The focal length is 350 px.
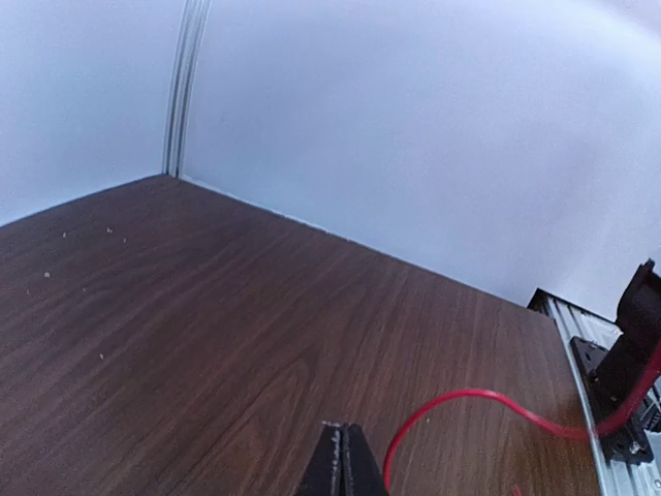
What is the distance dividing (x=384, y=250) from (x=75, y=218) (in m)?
0.463

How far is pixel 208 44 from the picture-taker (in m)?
0.523

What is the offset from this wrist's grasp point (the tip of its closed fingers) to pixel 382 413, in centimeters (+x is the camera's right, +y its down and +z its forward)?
(3.1, 6.1, 14.5)

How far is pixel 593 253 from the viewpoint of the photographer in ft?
1.459

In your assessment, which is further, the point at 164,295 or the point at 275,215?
the point at 275,215

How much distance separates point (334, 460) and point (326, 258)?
0.366m

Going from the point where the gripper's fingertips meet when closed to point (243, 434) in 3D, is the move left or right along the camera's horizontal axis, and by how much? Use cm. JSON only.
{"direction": "left", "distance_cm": 6.2}

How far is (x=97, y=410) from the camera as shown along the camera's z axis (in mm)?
173

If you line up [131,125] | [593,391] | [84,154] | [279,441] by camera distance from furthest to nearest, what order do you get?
[131,125], [84,154], [593,391], [279,441]

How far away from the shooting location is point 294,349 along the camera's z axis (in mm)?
279

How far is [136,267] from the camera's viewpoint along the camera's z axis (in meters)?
0.319

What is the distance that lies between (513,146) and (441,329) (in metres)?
0.282

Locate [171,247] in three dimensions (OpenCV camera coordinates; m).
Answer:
(-0.192, -0.013, 0.369)

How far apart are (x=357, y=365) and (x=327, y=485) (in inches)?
8.74

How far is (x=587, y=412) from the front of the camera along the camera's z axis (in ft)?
0.881

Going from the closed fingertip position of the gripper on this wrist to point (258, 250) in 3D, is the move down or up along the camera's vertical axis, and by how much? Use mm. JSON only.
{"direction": "up", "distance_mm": 62}

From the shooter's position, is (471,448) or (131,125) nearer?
(471,448)

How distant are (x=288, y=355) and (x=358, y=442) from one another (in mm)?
200

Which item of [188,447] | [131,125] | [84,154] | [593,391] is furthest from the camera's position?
[131,125]

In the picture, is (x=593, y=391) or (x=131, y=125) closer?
(x=593, y=391)

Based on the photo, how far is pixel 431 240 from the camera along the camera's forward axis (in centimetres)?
52.5

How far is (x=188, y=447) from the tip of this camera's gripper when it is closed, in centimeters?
13.8

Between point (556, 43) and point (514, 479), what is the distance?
1.692 feet

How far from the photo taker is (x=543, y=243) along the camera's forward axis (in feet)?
1.534

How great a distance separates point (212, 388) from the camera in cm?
22.2

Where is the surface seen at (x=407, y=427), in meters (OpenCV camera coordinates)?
(0.050, 0.123, 0.231)

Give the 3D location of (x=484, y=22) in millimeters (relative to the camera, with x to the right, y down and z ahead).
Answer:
(203, -329, 379)
